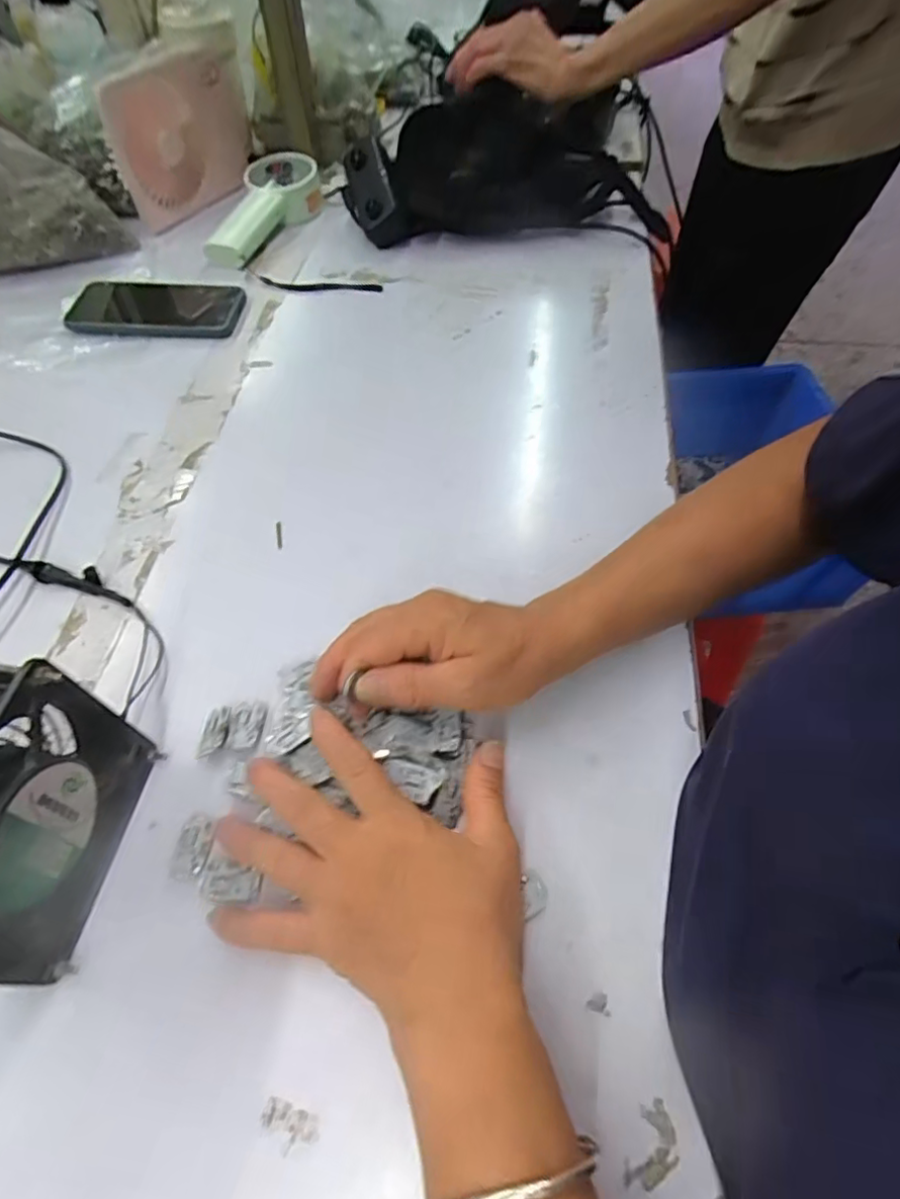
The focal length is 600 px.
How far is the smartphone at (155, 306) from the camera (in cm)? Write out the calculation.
Opposite edges: (68, 309), (241, 315)
Real size across the view ≈ 16.6 cm
Size in pixels = sqrt((241 - 68)^2 + (315 - 309)^2) = 173 px
Distance from the camera = focal length * real size / size in pixels = 600 * 16.6 / 173 = 57.6 cm
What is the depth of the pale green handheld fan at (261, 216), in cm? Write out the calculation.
Opposite edges: (204, 246), (317, 165)
Real size across the view ≈ 14.8 cm
Size in pixels = sqrt((317 - 204)^2 + (246 - 165)^2) = 139 px
Distance from the camera = focal length * real size / size in pixels = 600 * 14.8 / 139 = 63.9 cm
